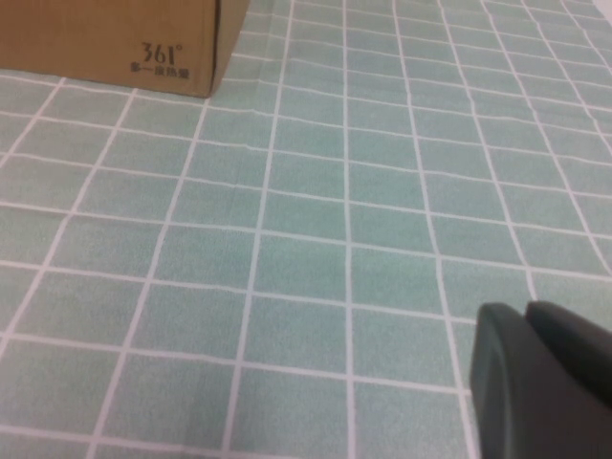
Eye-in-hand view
| pixel (299,148) ↔ pixel (164,243) distance (cm) | 11.5 |
| pixel (360,215) ↔ pixel (441,149) distance (cm) | 9.4 |
| pixel (215,338) ↔ pixel (156,395) distance (cm) | 3.5 |
